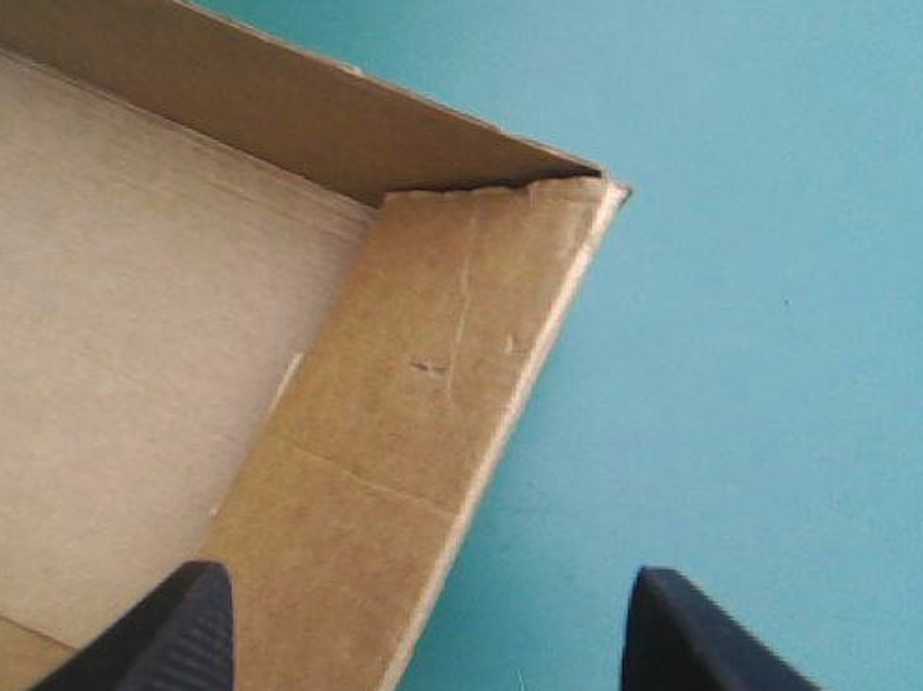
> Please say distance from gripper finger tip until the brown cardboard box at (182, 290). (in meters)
0.227
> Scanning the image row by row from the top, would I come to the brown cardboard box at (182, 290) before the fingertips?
yes
